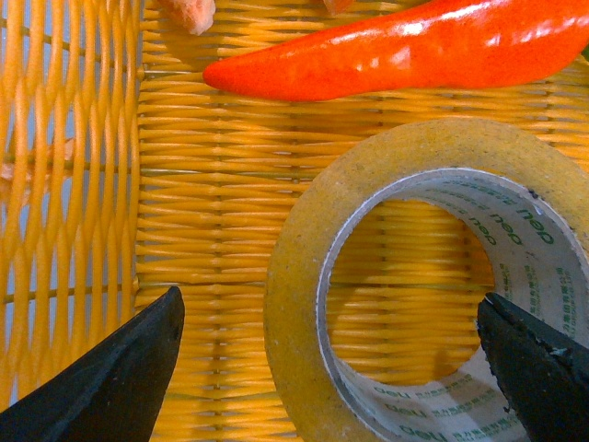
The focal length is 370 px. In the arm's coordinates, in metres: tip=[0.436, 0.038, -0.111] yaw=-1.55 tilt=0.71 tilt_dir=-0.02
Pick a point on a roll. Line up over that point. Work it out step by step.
Roll: at (304, 276)
Spot straight below the gripper: (326, 303)
Gap right in the image ≈ -0.006 m
Gap up in the image ≈ 0.007 m
Image right, in the arm's axes = (cos(yaw), sin(yaw)) = (cos(-1.55), sin(-1.55)) = (0.021, -1.000)
Image up, in the arm's axes = (-sin(yaw), cos(yaw)) = (1.000, 0.021)
Move = gap right * image right + gap up * image up = -0.006 * (0.021, -1.000) + 0.007 * (1.000, 0.021) = (0.007, 0.006) m
Goal = tip + move = (0.436, 0.038) + (0.007, 0.006) = (0.443, 0.044) m
Distance to move = sqrt(0.007^2 + 0.006^2) = 0.009 m
Lined up before the move (within 0.02 m)? 0.009 < 0.02, so yes
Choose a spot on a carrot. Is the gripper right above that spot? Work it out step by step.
Carrot: at (396, 51)
Spot straight below the gripper: (326, 303)
Gap right in the image ≈ 0.027 m
Gap up in the image ≈ 0.087 m
Image right, in the arm's axes = (cos(yaw), sin(yaw)) = (cos(-1.55), sin(-1.55)) = (0.021, -1.000)
Image up, in the arm's axes = (-sin(yaw), cos(yaw)) = (1.000, 0.021)
Move = gap right * image right + gap up * image up = 0.027 * (0.021, -1.000) + 0.087 * (1.000, 0.021) = (0.088, -0.025) m
Goal = tip + move = (0.436, 0.038) + (0.088, -0.025) = (0.524, 0.013) m
Distance to move = sqrt(0.088^2 + (-0.025)^2) = 0.091 m
Lined up (within 0.02 m)? 0.091 >= 0.02, so no
